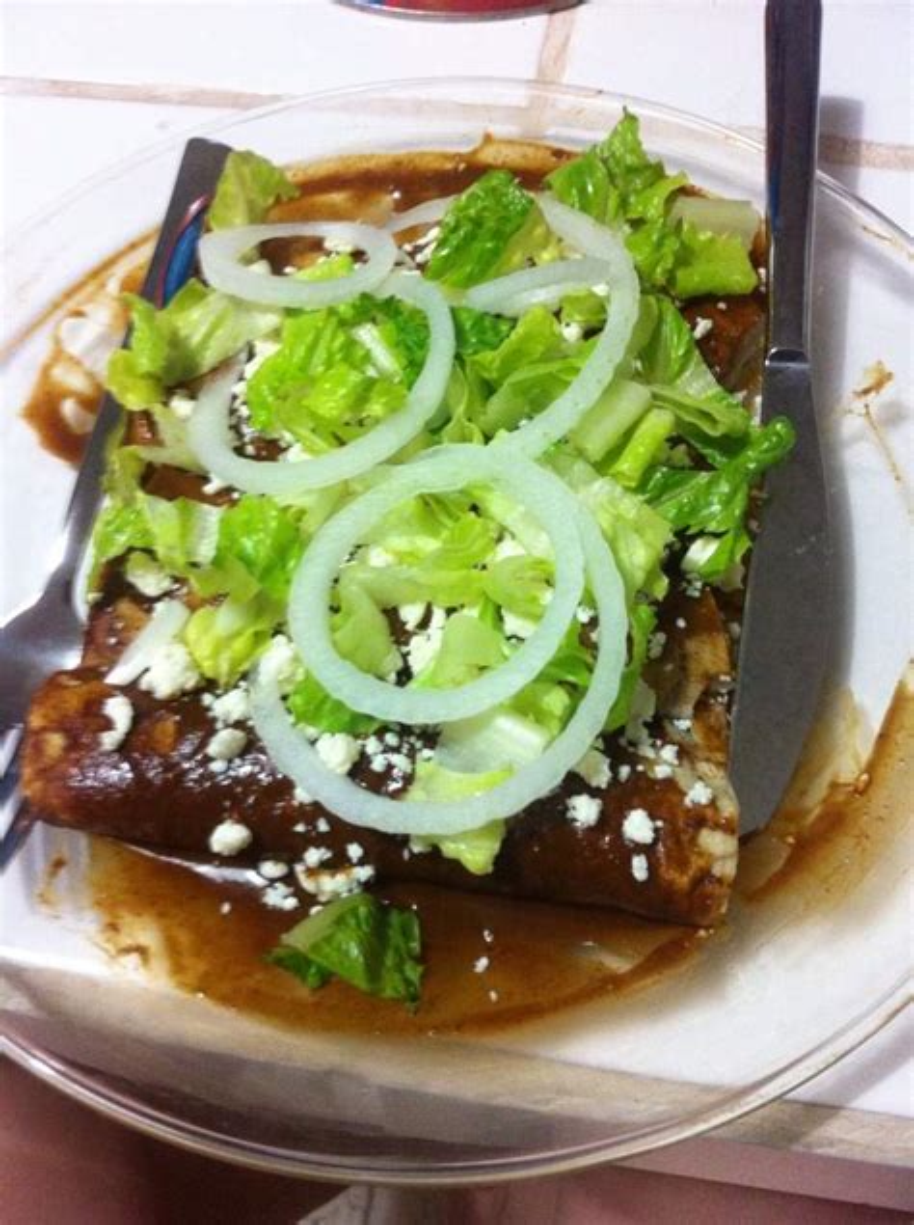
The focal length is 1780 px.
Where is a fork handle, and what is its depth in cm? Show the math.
Pixel: (155, 282)
Edges: (58, 583), (205, 143)
Size in the image = √((205 − 58)² + (583 − 143)²) = 464 px
Actual size ≈ 11.2 cm
Depth = focal length × actual size / size in the image = 1780 × 11.2 / 464 = 43.0 cm
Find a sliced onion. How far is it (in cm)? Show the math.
Pixel: (506, 791)
Edges: (321, 803), (621, 653)
Size in the image = √((621 − 321)² + (803 − 653)²) = 335 px
Actual size ≈ 6.4 cm
Depth = focal length × actual size / size in the image = 1780 × 6.4 / 335 = 34.0 cm
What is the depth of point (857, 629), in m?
0.377
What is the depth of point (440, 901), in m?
0.356
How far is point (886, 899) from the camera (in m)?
0.341
